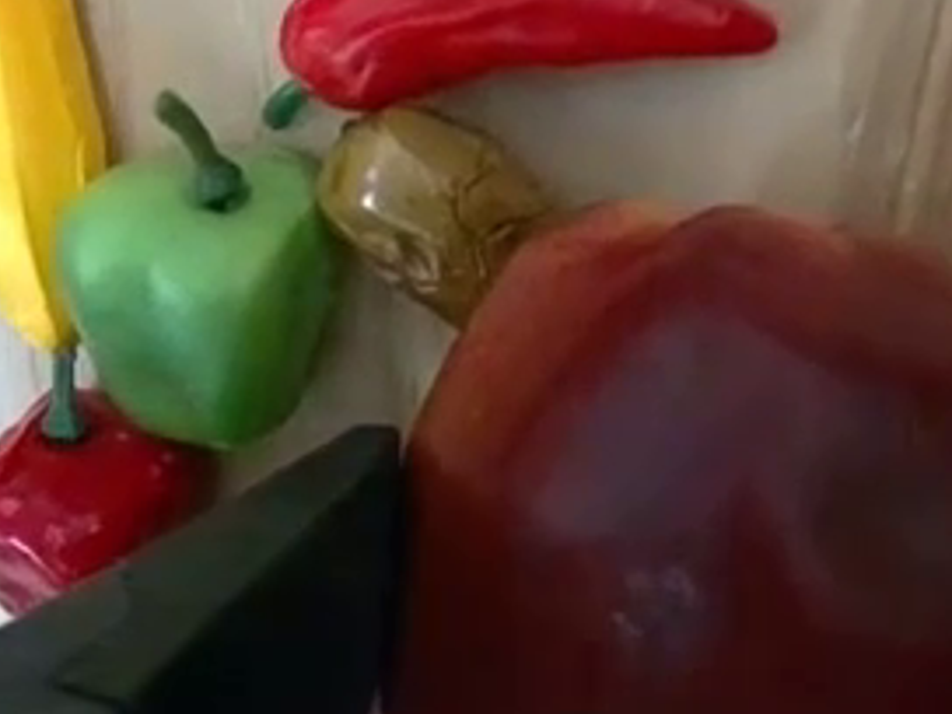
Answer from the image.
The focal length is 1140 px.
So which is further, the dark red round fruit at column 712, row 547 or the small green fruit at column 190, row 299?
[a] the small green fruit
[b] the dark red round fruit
[a]
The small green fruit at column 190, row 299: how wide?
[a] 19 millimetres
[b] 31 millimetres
[b]
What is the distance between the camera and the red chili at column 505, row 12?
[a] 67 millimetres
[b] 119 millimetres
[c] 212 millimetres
[b]
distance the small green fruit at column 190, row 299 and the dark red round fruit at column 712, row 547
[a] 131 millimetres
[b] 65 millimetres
[b]
